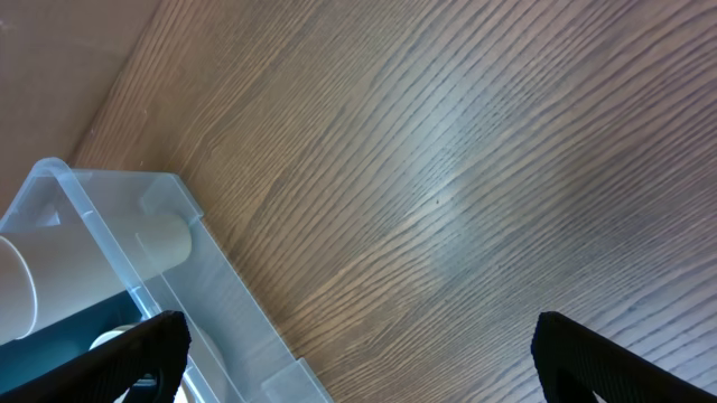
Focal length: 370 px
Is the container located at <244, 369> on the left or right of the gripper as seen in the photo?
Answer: left
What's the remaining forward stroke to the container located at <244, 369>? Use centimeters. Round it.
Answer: 24 cm
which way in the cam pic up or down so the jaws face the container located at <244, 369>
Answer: down
